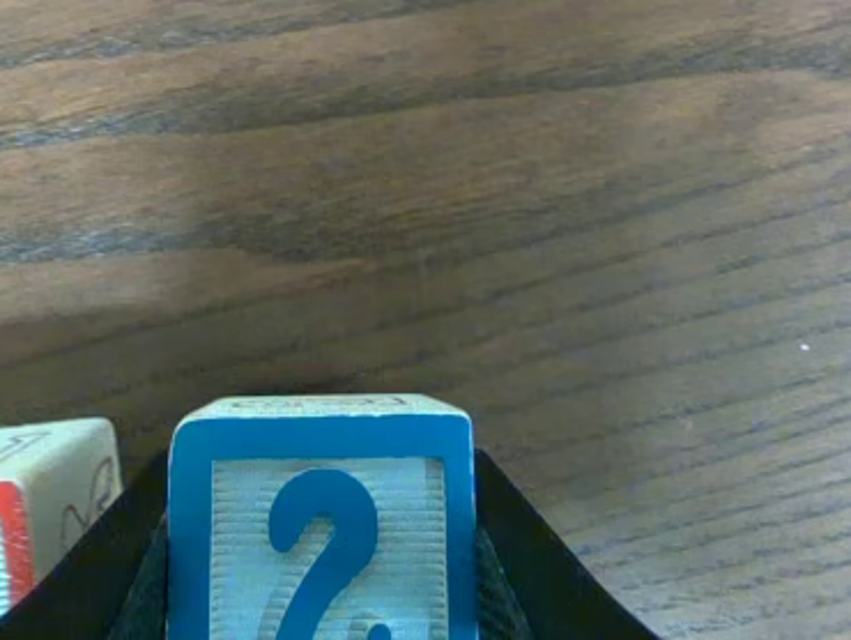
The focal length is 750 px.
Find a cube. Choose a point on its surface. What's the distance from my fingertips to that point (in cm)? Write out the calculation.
Where the fingertips would meet: at (307, 491), depth ≈ 9.5 cm
Cube: at (318, 480), depth ≈ 7.3 cm
Forward = object depth − fingertip depth = 7.3 − 9.5 = -2.2 cm
Right of the fingertips ≈ 0.1 cm
Down from the fingertips ≈ -0.9 cm
Total distance = √(forward² + right² + down²) = √((-2.2)² + 0.1² + (-0.9)²) = 2.4 cm
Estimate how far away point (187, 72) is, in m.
0.111
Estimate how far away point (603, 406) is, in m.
0.106
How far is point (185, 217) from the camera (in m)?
0.110
